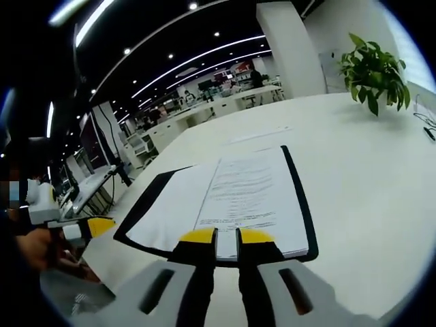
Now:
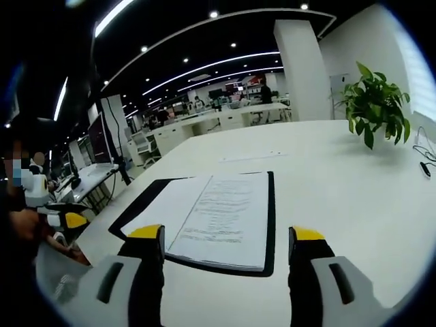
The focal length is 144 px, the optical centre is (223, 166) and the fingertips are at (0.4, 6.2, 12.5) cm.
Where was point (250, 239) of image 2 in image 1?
[284, 219]
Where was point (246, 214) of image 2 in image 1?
[270, 192]
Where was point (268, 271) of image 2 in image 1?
[313, 253]
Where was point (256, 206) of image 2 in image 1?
[280, 182]
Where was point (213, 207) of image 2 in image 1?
[230, 190]
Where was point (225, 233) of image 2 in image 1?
[252, 217]
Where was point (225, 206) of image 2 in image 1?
[243, 187]
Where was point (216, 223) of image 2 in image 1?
[237, 208]
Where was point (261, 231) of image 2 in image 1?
[295, 208]
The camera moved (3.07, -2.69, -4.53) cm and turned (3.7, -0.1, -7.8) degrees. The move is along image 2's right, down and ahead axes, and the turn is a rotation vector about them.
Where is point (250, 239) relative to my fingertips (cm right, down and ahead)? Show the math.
In image 1: (284, 219)
Lens distortion: too large to triangulate
Depth ≈ 23.1 cm
Right of the camera ≈ 4.7 cm
Down from the camera ≈ 12.9 cm
Offset = (right, down, depth) - fingertips = (4.7, 12.9, 23.1) - (0.4, 6.2, 12.5) = (4.3, 6.7, 10.6) cm
Would the fingertips close on that exact spot? no
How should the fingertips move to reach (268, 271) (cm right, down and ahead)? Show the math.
In image 1: (313, 253)
Lens distortion: too large to triangulate
Depth ≈ 17.3 cm
Right of the camera ≈ 7.0 cm
Down from the camera ≈ 16.3 cm
Offset = (right, down, depth) - fingertips = (7.0, 16.3, 17.3) - (0.4, 6.2, 12.5) = (6.6, 10.1, 4.8) cm
Would the fingertips close on that exact spot? no
